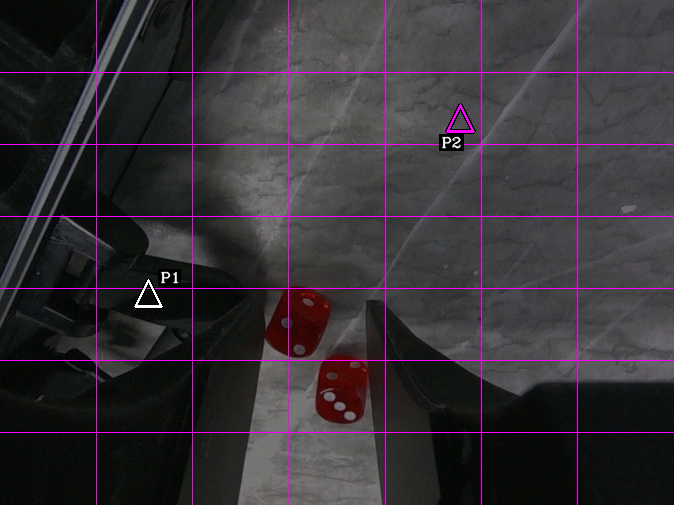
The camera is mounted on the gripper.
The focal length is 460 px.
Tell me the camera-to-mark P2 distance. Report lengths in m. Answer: 0.132 metres
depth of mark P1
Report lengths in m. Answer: 0.127 metres
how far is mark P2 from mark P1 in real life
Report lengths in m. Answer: 0.102 metres
